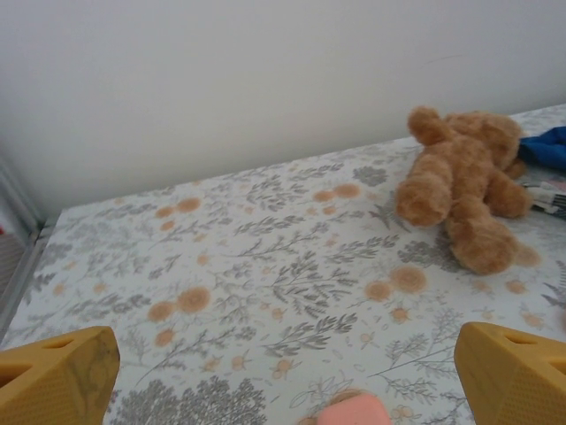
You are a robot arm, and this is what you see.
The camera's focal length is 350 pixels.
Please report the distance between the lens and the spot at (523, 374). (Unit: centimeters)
6.8 cm

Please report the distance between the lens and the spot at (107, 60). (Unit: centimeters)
53.9 cm

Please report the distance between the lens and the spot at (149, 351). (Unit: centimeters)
38.1 cm

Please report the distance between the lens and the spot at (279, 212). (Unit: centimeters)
54.3 cm

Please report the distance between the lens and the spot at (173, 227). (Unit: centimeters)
54.4 cm

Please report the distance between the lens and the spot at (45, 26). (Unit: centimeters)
49.8 cm

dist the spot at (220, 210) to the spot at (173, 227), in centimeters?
7.8 cm

